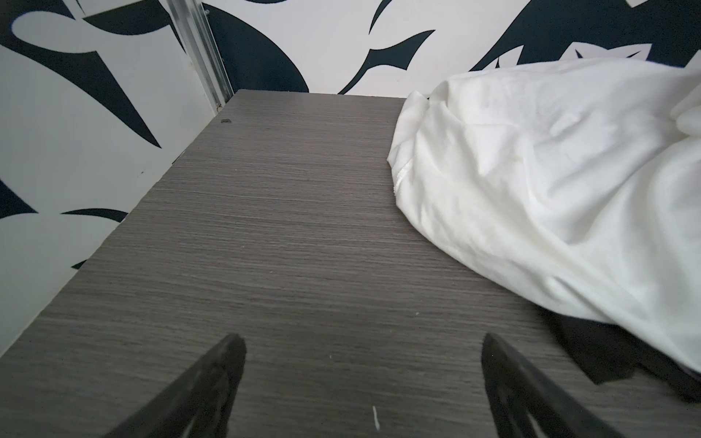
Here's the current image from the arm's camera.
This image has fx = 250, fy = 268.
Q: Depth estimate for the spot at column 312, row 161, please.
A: 29.2 cm or so.
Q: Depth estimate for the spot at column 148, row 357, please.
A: 15.9 cm or so.
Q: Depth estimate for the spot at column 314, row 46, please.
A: 40.3 cm or so.
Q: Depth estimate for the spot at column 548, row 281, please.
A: 14.8 cm or so.
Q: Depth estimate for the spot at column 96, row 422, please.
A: 13.8 cm or so.
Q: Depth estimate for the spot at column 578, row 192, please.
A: 16.5 cm or so.
